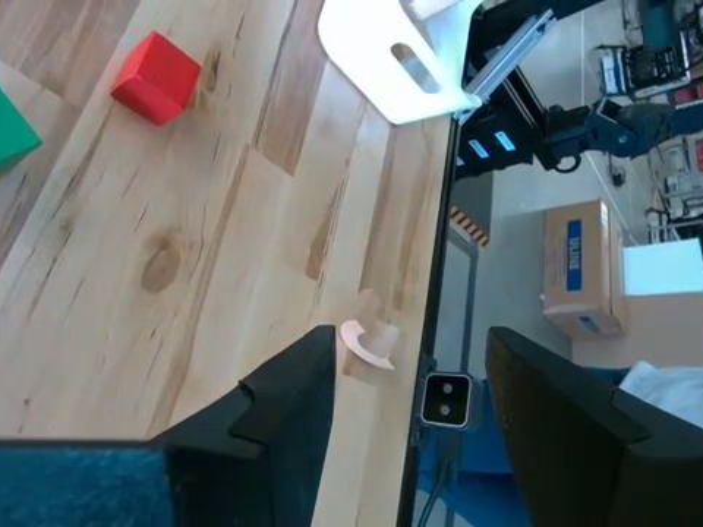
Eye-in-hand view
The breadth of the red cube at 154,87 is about 0.04 metres.
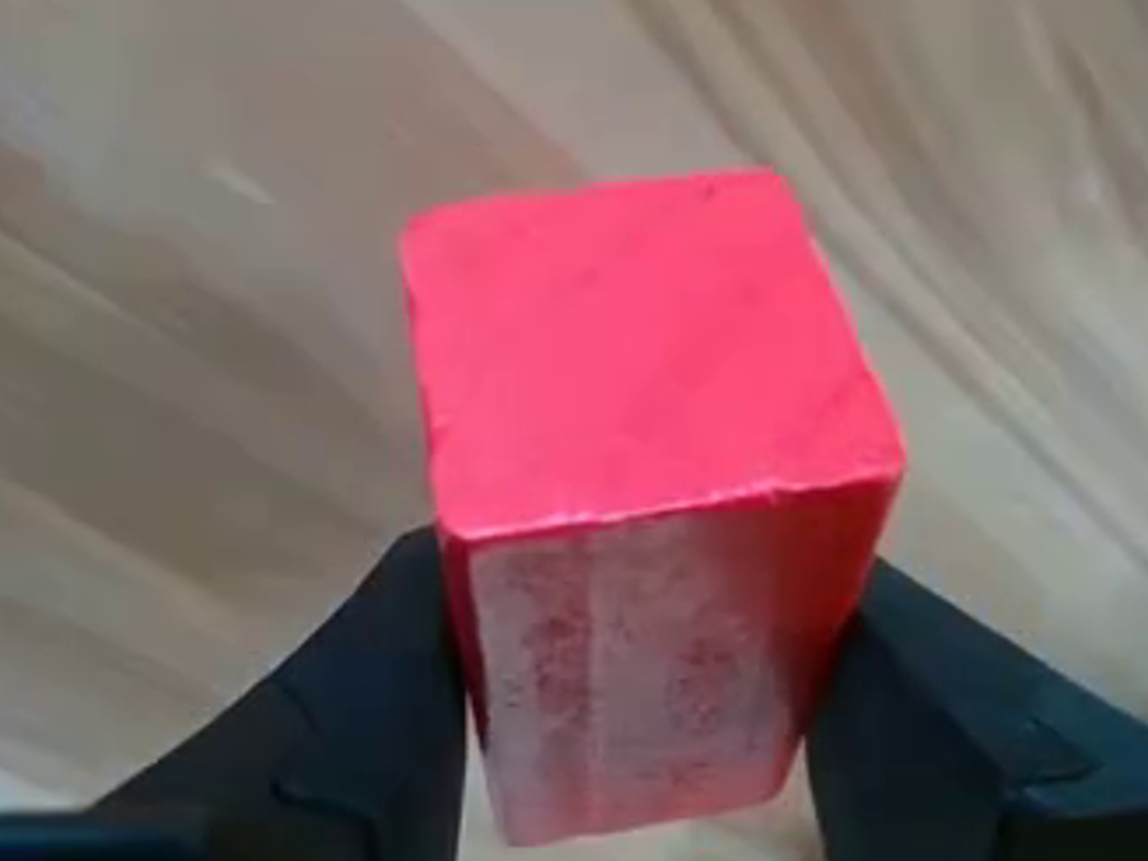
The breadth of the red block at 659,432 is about 0.03 metres.
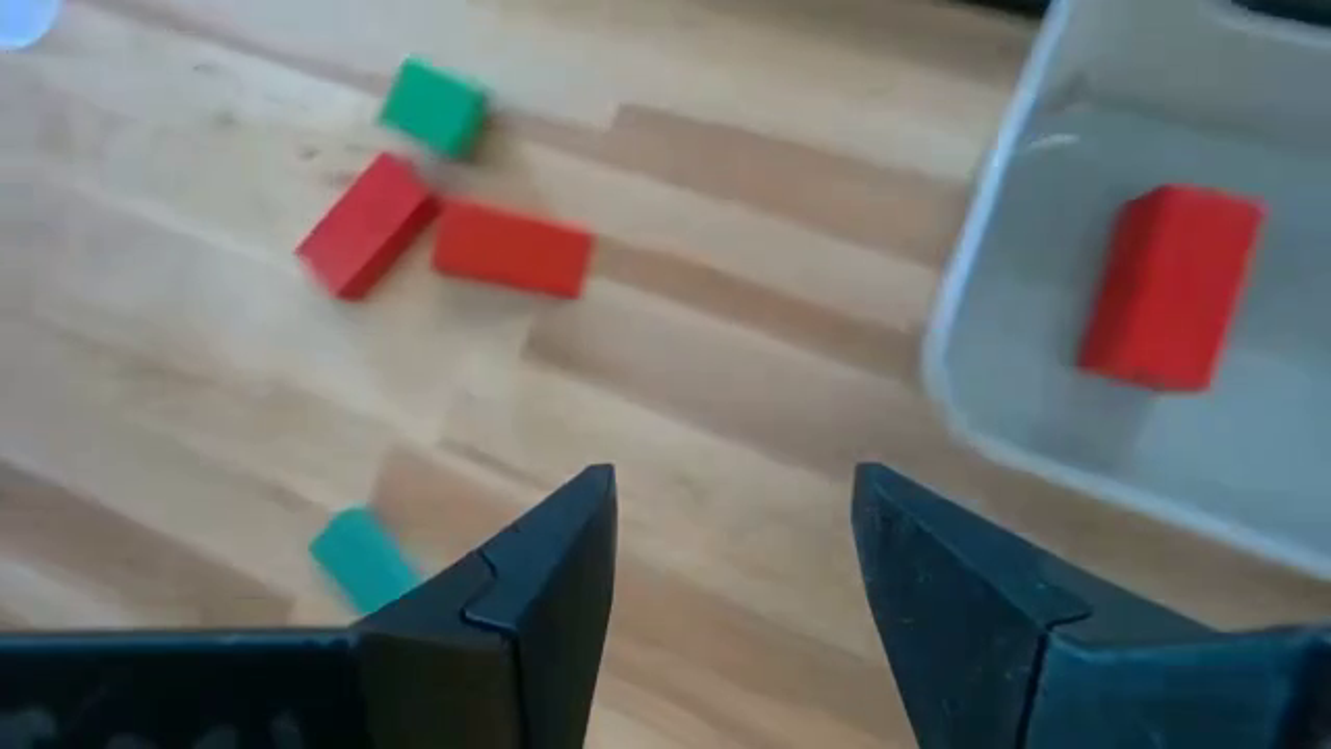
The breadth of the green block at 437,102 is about 0.03 metres.
